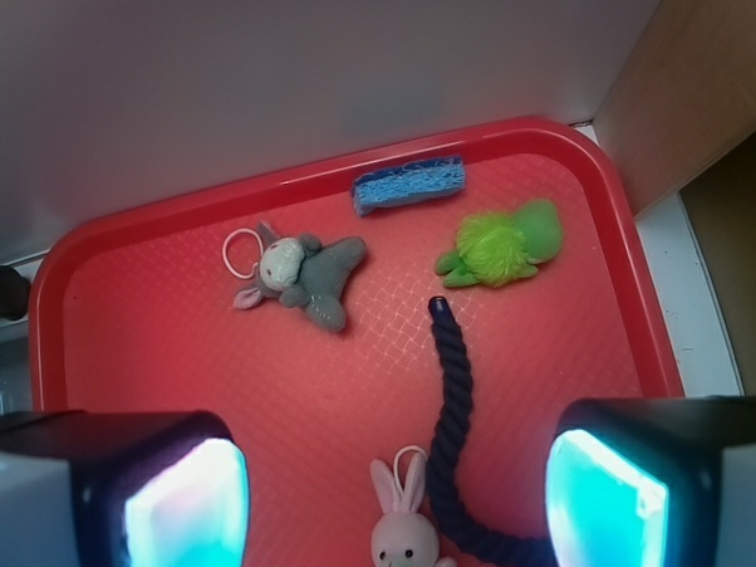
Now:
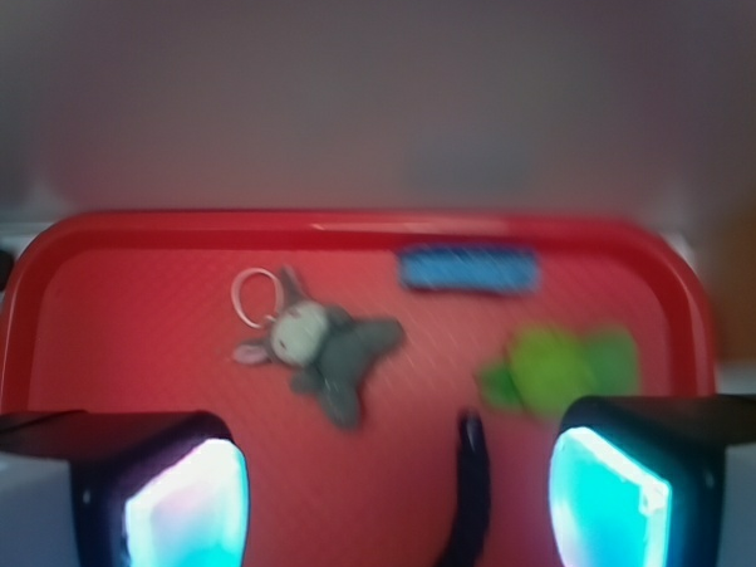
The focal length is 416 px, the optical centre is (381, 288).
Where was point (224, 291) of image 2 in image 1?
[215, 257]
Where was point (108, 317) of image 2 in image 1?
[123, 303]
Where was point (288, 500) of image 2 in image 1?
[305, 409]
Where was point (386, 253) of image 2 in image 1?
[342, 193]
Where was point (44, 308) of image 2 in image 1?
[67, 312]
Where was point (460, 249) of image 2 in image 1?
[397, 171]
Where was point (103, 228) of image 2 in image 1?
[103, 230]
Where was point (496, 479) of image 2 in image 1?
[472, 346]
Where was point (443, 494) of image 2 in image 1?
[432, 369]
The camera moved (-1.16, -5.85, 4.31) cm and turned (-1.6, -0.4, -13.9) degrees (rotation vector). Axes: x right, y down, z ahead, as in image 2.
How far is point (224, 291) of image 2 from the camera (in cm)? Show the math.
Same point in image 1: (215, 257)
Lens distortion: small
With the camera's turn undone = (215, 257) rotated by (1.6, 0.4, 13.9) degrees = (231, 207)
Disparity in y = 207 - 291 = -84 px
Pixels from centre = 207 - 288 = -81 px
Depth = (focal length * move down - pixels from centre * move ahead) / disparity = (416 * (-5.85) - (-81) * 4.31) / (-84) = (-2433.6 - (-349.11)) / (-84) = -2084.49 / (-84) = 24.8 cm
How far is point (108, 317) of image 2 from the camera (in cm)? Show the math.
Same point in image 1: (123, 303)
Lens distortion: too large to triangulate
Depth: about 24.1 cm
